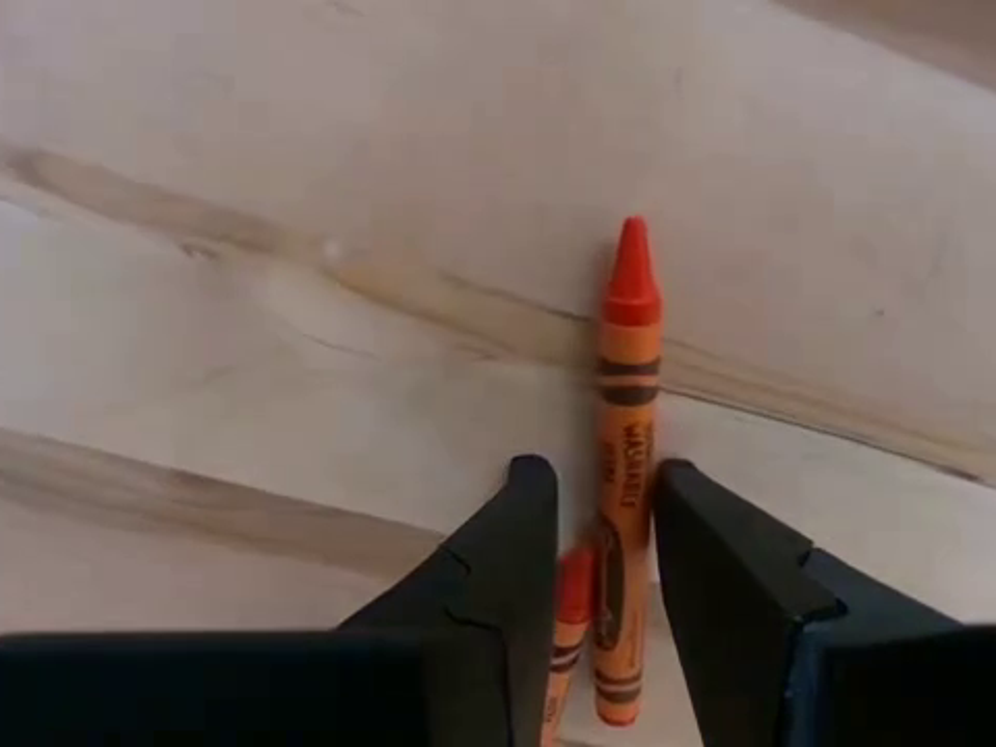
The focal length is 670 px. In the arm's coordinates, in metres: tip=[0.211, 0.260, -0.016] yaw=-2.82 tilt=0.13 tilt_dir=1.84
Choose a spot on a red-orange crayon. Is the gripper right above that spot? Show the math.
Red-orange crayon: at (579, 561)
Going straight down, the gripper lands at: (614, 486)
Error right in the image ≈ -0.005 m
Error up in the image ≈ -0.011 m
Image right, in the arm's axes = (cos(yaw), sin(yaw)) = (cos(-2.82), sin(-2.82)) = (-0.949, -0.316)
Image up, in the arm's axes = (-sin(yaw), cos(yaw)) = (0.316, -0.949)
Move = error right * image right + error up * image up = -0.005 * (-0.949, -0.316) + (-0.011) * (0.316, -0.949) = (0.001, 0.012) m
Target = tip + move = (0.211, 0.260) + (0.001, 0.012) = (0.212, 0.272) m
Distance to move = sqrt(0.001^2 + 0.012^2) = 0.012 m
Lined up (within 0.02 m)? 0.012 < 0.02, so yes
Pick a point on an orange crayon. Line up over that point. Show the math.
Orange crayon: at (629, 330)
Going straight down, the gripper lands at: (614, 486)
Error right in the image ≈ 0.000 m
Error up in the image ≈ 0.029 m
Image right, in the arm's axes = (cos(yaw), sin(yaw)) = (cos(-2.82), sin(-2.82)) = (-0.949, -0.316)
Image up, in the arm's axes = (-sin(yaw), cos(yaw)) = (0.316, -0.949)
Move = error right * image right + error up * image up = 0.000 * (-0.949, -0.316) + 0.029 * (0.316, -0.949) = (0.009, -0.028) m
Target = tip + move = (0.211, 0.260) + (0.009, -0.028) = (0.220, 0.232) m
Distance to move = sqrt(0.009^2 + (-0.028)^2) = 0.029 m
Lined up already (within 0.02 m)? 0.029 >= 0.02, so no
